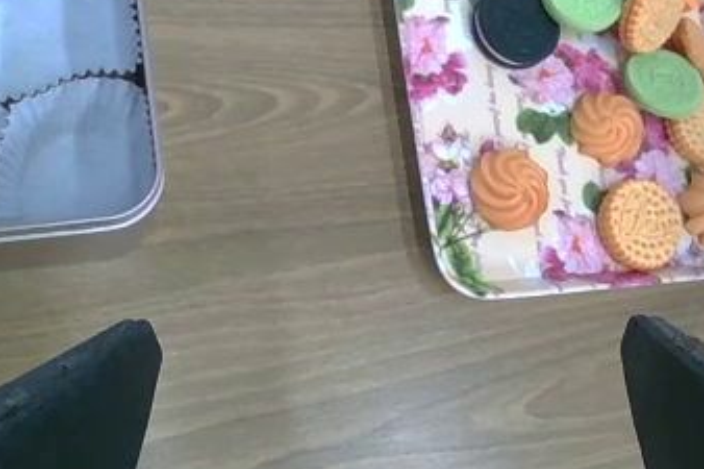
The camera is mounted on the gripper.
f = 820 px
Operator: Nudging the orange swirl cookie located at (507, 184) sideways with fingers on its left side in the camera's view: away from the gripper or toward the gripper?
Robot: away from the gripper
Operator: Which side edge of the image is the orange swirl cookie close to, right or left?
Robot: right
